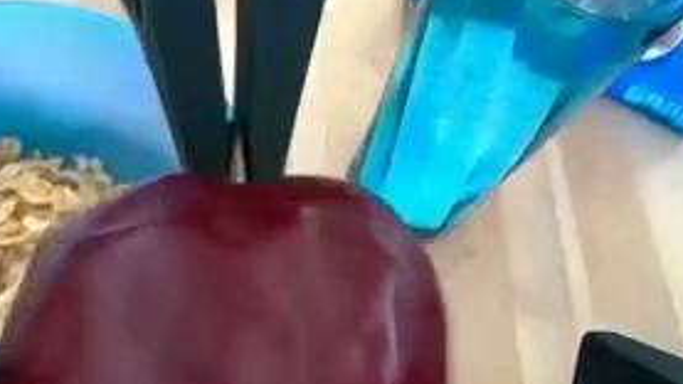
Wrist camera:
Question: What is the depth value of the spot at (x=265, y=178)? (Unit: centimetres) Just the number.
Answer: 12.8

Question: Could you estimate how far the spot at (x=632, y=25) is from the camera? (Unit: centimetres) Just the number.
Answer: 29.6

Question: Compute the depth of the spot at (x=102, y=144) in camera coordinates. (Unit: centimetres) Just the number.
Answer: 35.4

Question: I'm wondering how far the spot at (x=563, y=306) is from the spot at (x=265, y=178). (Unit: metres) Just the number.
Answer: 0.319

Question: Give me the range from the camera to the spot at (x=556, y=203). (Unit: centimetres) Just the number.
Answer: 45.9

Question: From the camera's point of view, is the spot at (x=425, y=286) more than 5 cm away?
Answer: Yes.

